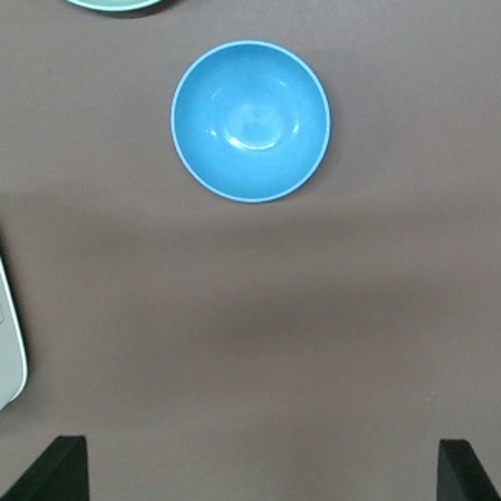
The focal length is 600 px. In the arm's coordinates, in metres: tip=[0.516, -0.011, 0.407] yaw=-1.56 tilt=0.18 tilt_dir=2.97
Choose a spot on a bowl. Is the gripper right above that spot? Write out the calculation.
Bowl: at (248, 104)
Where the gripper would land: (306, 179)
Gap right in the picture: about -0.050 m
Gap up in the picture: about 0.071 m
Picture right, in the arm's axes = (cos(yaw), sin(yaw)) = (cos(-1.56), sin(-1.56)) = (0.011, -1.000)
Picture up, in the arm's axes = (-sin(yaw), cos(yaw)) = (1.000, 0.011)
Move = gap right * picture right + gap up * picture up = -0.050 * (0.011, -1.000) + 0.071 * (1.000, 0.011) = (0.070, 0.051) m
New position = tip + move = (0.516, -0.011) + (0.070, 0.051) = (0.586, 0.040) m
Distance to move = sqrt(0.070^2 + 0.051^2) = 0.087 m
Lined up (within 0.02 m)? 0.087 >= 0.02, so no
